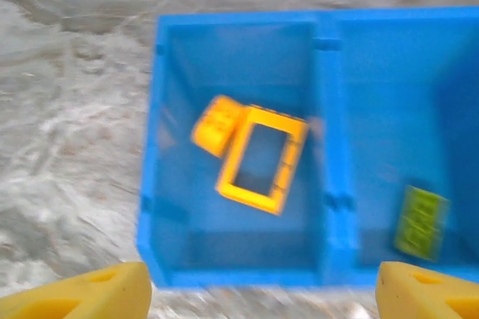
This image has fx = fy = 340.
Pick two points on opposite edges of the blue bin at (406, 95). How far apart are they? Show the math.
Real size ≈ 23.4 cm
Edge pixels: (331, 12), (331, 284)
Apparent size = 284 - 12 = 272 px
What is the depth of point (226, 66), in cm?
35.1
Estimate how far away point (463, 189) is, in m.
0.332
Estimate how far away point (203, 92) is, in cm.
38.9
